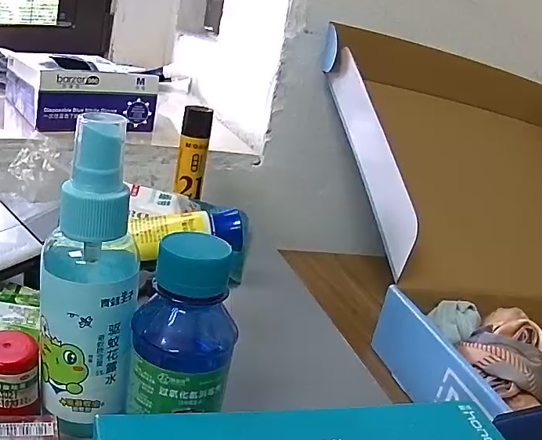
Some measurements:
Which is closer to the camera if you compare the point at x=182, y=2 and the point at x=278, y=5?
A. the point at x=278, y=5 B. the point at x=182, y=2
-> A
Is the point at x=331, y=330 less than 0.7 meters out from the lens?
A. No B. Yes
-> B
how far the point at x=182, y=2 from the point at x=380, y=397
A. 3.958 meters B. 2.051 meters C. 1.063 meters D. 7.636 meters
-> C
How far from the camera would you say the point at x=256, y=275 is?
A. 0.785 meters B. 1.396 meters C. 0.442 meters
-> C
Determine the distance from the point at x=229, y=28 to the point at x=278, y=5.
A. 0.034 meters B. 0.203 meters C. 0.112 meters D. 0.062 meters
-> B
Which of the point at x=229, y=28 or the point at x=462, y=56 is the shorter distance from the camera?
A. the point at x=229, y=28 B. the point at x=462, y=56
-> B
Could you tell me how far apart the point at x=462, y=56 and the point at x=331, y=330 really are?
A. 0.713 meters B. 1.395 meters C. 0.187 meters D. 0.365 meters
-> D
